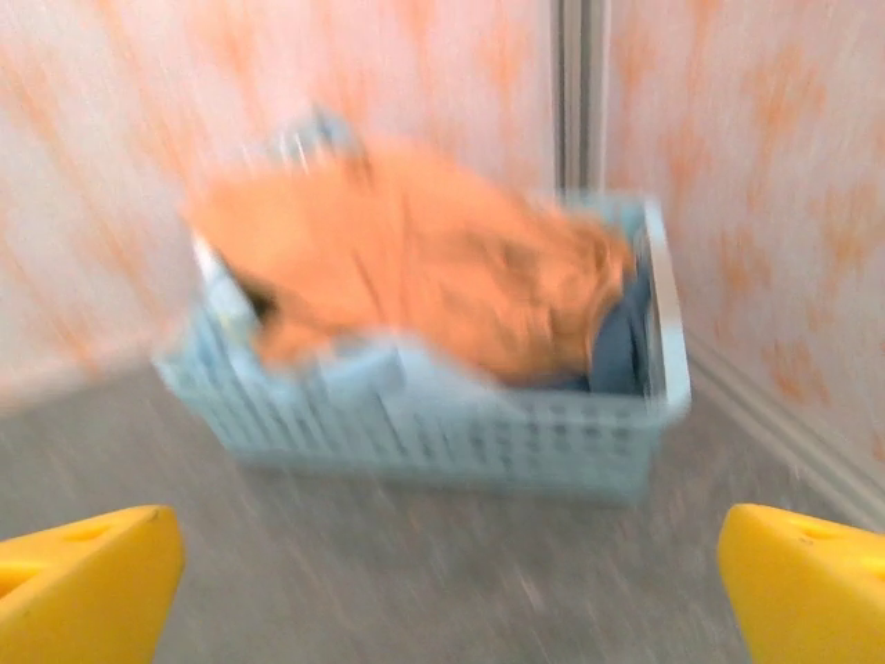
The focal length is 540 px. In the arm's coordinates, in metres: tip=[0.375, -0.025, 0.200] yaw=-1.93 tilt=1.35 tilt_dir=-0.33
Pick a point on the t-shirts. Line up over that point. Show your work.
T-shirts: at (415, 270)
Spot straight below the gripper: below the image
Error right in the image ≈ -0.032 m
Error up in the image ≈ 0.231 m
Image right, in the arm's axes = (cos(yaw), sin(yaw)) = (cos(-1.93), sin(-1.93)) = (-0.352, -0.936)
Image up, in the arm's axes = (-sin(yaw), cos(yaw)) = (0.936, -0.352)
Move = error right × image right + error up × image up = -0.032 × (-0.352, -0.936) + 0.231 × (0.936, -0.352) = (0.227, -0.051) m
Goal = tip + move = (0.375, -0.025) + (0.227, -0.051) = (0.602, -0.076) m
Distance to move = √(0.227² + (-0.051)²) = 0.233 m
Lined up already (within 0.02 m)? 0.233 ≥ 0.02, so no
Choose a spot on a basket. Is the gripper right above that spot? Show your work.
Basket: at (457, 443)
Spot straight below the gripper: below the image
Error right in the image ≈ -0.017 m
Error up in the image ≈ 0.141 m
Image right, in the arm's axes = (cos(yaw), sin(yaw)) = (cos(-1.93), sin(-1.93)) = (-0.352, -0.936)
Image up, in the arm's axes = (-sin(yaw), cos(yaw)) = (0.936, -0.352)
Move = error right × image right + error up × image up = -0.017 × (-0.352, -0.936) + 0.141 × (0.936, -0.352) = (0.138, -0.034) m
Goal = tip + move = (0.375, -0.025) + (0.138, -0.034) = (0.513, -0.059) m
Distance to move = √(0.138² + (-0.034)²) = 0.142 m
Lined up (within 0.02 m)? 0.142 ≥ 0.02, so no
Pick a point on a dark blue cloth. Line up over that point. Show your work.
Dark blue cloth: at (622, 339)
Spot straight below the gripper: below the image
Error right in the image ≈ 0.088 m
Error up in the image ≈ 0.202 m
Image right, in the arm's axes = (cos(yaw), sin(yaw)) = (cos(-1.93), sin(-1.93)) = (-0.352, -0.936)
Image up, in the arm's axes = (-sin(yaw), cos(yaw)) = (0.936, -0.352)
Move = error right × image right + error up × image up = 0.088 × (-0.352, -0.936) + 0.202 × (0.936, -0.352) = (0.158, -0.153) m
Goal = tip + move = (0.375, -0.025) + (0.158, -0.153) = (0.533, -0.178) m
Distance to move = √(0.158² + (-0.153)²) = 0.220 m
Lined up already (within 0.02 m)? 0.220 ≥ 0.02, so no
